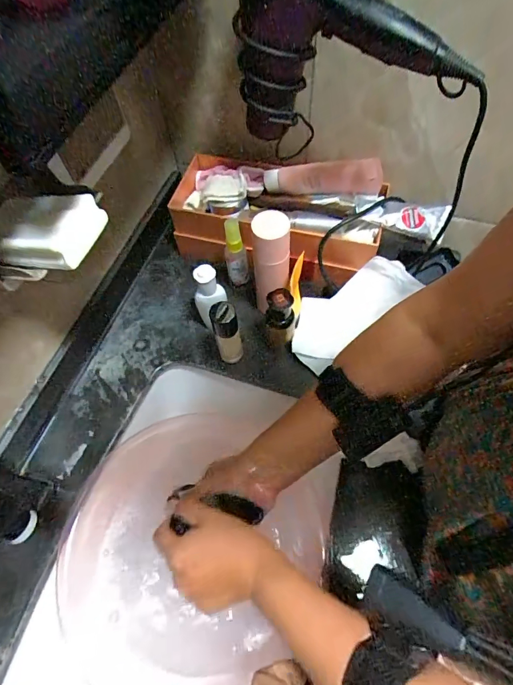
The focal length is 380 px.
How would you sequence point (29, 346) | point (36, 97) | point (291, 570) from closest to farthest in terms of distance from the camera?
1. point (291, 570)
2. point (36, 97)
3. point (29, 346)

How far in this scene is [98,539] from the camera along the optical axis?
507 mm

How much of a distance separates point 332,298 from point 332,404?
0.225 m

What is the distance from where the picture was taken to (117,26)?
0.299m

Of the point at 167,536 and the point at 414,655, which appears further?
the point at 167,536

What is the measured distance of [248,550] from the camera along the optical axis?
1.153ft

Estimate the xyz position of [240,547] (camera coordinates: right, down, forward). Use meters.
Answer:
(-0.015, 0.190, 0.354)

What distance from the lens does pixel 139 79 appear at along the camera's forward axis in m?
0.396

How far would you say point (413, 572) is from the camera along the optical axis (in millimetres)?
421

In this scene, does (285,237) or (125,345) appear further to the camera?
(125,345)

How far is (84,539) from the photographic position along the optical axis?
1.652 feet

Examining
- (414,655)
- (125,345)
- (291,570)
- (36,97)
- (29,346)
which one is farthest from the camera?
(125,345)

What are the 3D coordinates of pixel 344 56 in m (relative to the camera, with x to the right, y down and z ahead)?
(0.103, -0.333, 0.445)

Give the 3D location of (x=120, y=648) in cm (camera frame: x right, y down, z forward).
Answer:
(-16.1, 36.2, 45.2)

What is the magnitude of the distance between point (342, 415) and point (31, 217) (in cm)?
34.2

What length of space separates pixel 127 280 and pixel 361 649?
1.881 feet

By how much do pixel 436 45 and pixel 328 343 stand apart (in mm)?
367

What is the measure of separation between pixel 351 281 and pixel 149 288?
0.329 meters

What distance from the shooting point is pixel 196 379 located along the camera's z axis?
0.563 metres

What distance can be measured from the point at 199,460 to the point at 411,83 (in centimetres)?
58.3

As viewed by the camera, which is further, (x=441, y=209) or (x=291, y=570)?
(x=441, y=209)

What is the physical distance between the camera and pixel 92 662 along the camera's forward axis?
44.9 cm

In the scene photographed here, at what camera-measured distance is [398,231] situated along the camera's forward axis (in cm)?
52.8
